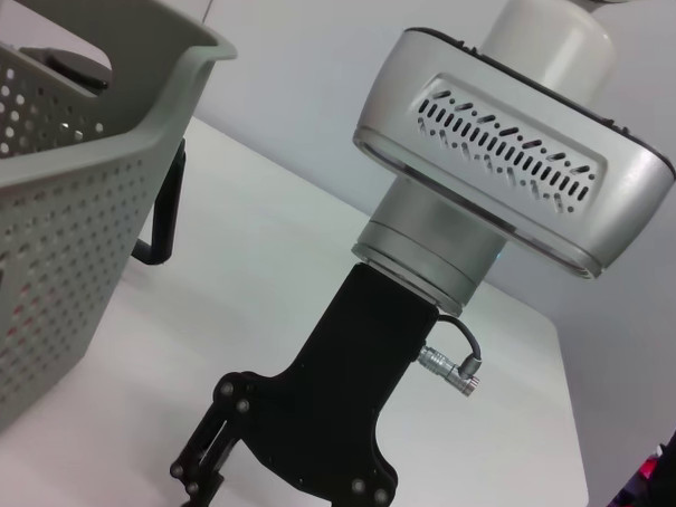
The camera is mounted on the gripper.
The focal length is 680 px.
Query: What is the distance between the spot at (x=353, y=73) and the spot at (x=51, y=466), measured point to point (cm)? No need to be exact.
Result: 65 cm
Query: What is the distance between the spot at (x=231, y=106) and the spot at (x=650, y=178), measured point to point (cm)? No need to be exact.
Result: 72 cm
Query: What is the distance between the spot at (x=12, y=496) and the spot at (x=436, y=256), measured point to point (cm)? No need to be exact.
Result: 21 cm
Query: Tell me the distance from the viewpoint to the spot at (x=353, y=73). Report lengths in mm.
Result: 853 mm
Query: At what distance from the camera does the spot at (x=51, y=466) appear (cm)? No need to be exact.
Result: 31 cm
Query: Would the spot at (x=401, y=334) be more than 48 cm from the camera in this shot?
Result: No
